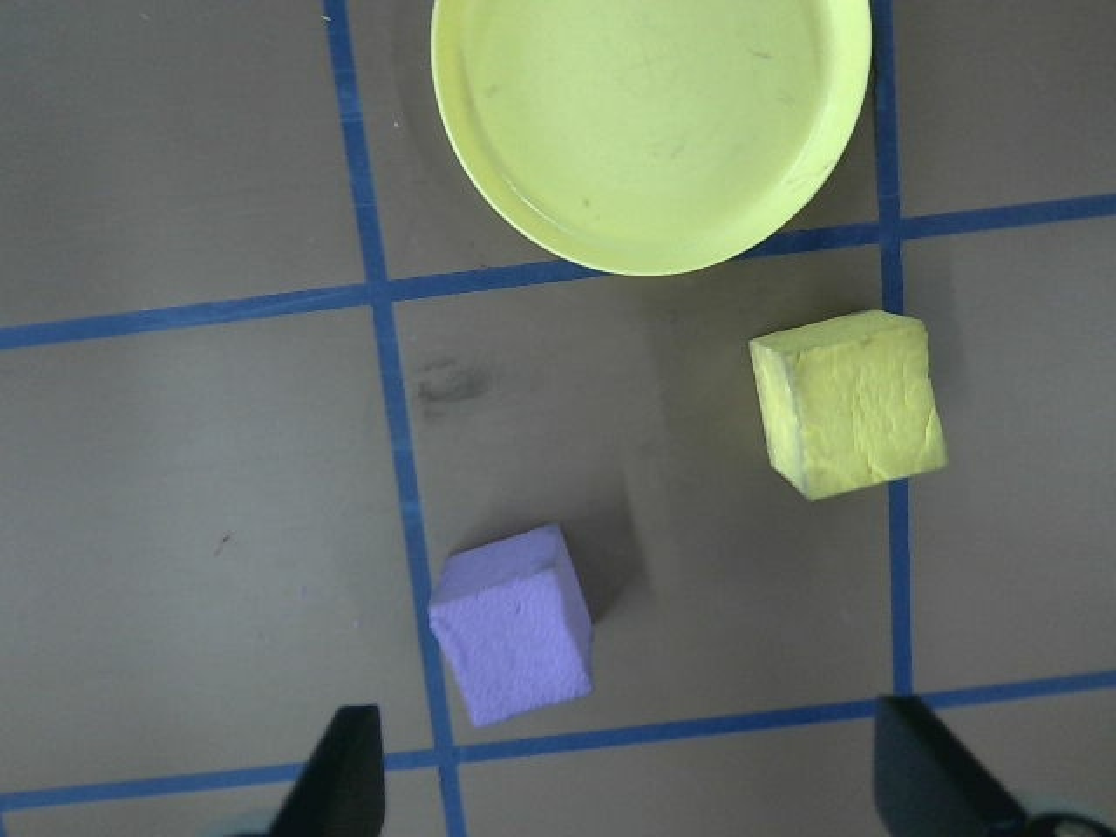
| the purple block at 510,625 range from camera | 337 millimeters |
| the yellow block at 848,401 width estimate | 75 millimeters |
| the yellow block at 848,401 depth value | 323 millimeters |
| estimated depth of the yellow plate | 355 millimeters |
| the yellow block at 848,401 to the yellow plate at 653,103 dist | 155 millimeters |
